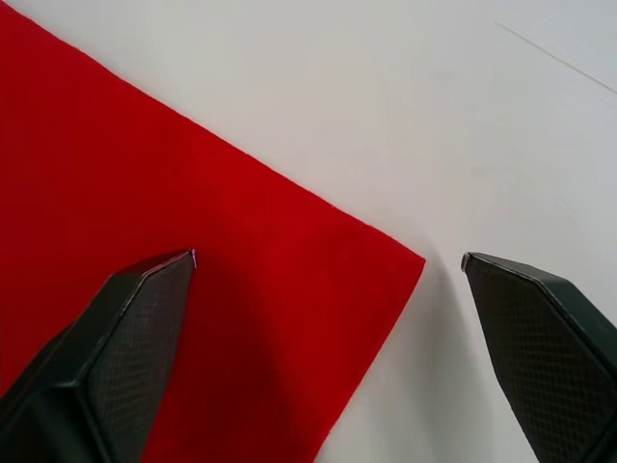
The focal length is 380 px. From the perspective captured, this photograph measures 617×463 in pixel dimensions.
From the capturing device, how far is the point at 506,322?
79 millimetres

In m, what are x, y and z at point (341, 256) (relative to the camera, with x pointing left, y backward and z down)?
(-0.009, -0.107, 0.008)

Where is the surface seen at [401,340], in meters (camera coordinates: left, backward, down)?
(-0.025, -0.102, 0.030)

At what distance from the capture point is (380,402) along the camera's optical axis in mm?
95

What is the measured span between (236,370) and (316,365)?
0.063 ft

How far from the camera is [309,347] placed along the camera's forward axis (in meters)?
0.092

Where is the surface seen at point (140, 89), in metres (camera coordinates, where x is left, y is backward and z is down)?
(0.054, -0.119, -0.045)

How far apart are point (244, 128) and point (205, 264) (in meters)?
0.045

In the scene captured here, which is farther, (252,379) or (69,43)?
(69,43)

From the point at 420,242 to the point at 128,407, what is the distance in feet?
0.271

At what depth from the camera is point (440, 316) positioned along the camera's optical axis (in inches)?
4.13

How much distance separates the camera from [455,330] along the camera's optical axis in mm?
104

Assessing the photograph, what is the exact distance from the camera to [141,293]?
0.222ft

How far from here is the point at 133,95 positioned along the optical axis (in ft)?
0.395

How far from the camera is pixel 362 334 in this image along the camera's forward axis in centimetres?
9.9

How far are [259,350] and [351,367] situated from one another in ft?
0.078

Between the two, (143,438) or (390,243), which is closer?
(143,438)

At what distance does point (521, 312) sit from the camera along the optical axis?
0.242ft

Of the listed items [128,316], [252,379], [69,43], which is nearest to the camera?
[128,316]

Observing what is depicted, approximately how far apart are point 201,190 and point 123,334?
0.057 metres

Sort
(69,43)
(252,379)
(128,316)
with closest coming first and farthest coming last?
(128,316) → (252,379) → (69,43)

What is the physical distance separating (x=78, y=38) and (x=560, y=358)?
15.8cm

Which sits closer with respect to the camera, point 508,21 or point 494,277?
point 494,277
